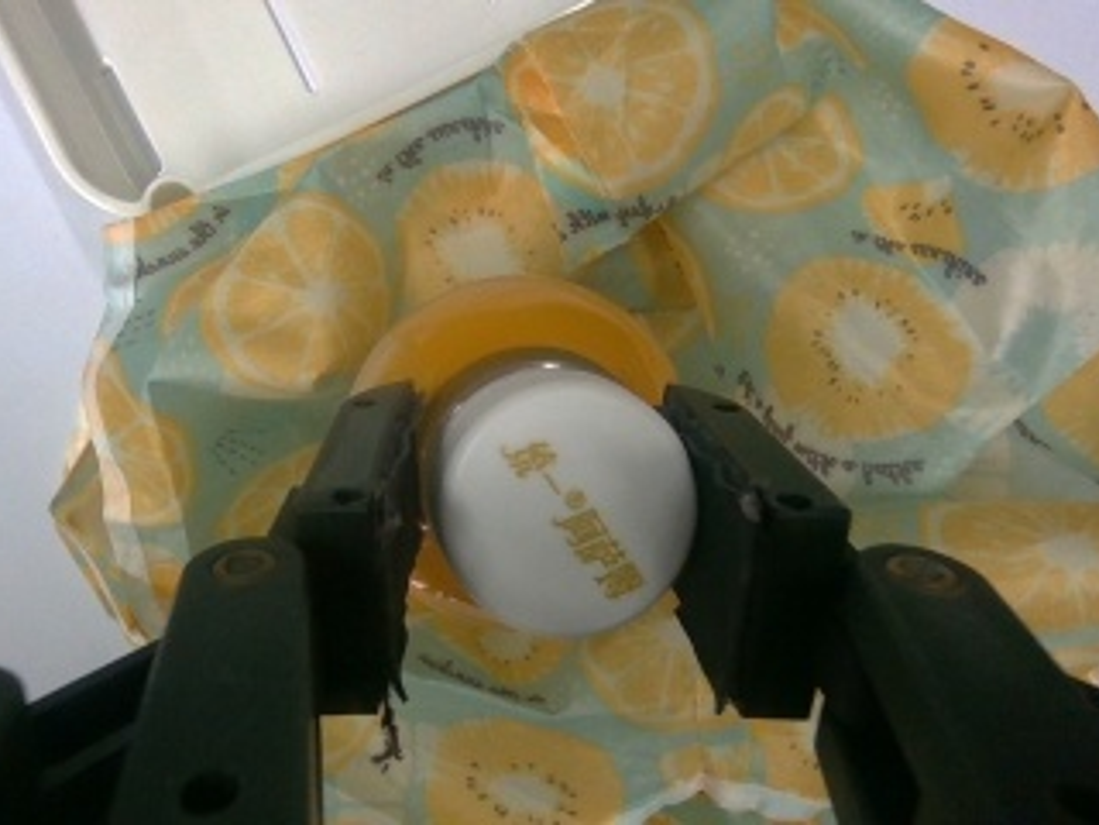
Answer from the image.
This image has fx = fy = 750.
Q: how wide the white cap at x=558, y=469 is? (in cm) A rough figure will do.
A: About 3 centimeters.
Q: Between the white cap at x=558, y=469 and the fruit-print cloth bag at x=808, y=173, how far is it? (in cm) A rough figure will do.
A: Approximately 15 centimeters.
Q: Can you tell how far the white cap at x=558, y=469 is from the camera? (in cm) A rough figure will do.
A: It's 9 centimeters away.
